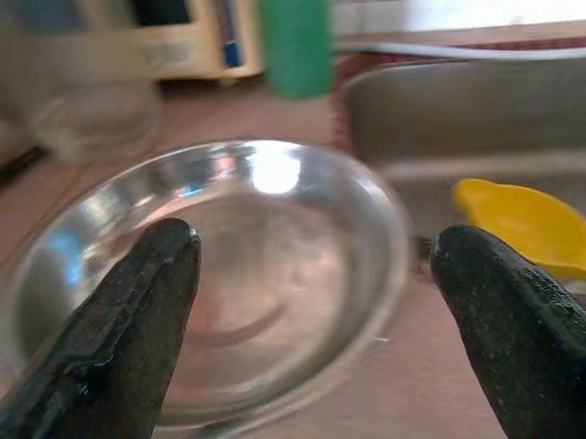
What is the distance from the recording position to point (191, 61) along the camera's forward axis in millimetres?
310

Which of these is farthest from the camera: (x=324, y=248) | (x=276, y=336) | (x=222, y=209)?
(x=222, y=209)

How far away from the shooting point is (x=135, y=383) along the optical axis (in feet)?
0.210

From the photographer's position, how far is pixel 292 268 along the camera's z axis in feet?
0.594

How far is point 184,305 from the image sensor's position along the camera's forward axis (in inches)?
3.43

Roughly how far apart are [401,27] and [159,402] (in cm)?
50.2

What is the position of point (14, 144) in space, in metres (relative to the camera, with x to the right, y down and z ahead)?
(-0.194, -0.054, 0.252)

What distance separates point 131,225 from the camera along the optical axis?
7.80 inches

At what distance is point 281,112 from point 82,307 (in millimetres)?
275

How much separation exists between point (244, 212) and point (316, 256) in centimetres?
5.1

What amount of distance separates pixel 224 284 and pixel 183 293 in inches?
3.62

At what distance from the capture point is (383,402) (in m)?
0.130

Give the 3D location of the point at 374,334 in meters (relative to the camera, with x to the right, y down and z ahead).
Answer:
(0.027, 0.038, 0.122)

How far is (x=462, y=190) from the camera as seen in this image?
1.215 feet

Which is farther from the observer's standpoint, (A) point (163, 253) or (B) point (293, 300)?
(B) point (293, 300)

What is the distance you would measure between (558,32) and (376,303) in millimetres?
466

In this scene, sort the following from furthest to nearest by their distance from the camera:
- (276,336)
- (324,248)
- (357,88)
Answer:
(357,88) → (324,248) → (276,336)

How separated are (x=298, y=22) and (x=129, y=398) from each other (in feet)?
0.960

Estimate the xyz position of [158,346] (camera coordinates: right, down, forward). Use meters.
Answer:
(-0.027, 0.025, 0.072)

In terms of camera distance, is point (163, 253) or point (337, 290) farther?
point (337, 290)

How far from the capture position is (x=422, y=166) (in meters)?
0.461

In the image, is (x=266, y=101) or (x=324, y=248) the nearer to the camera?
(x=324, y=248)

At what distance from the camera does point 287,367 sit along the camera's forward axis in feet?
0.468
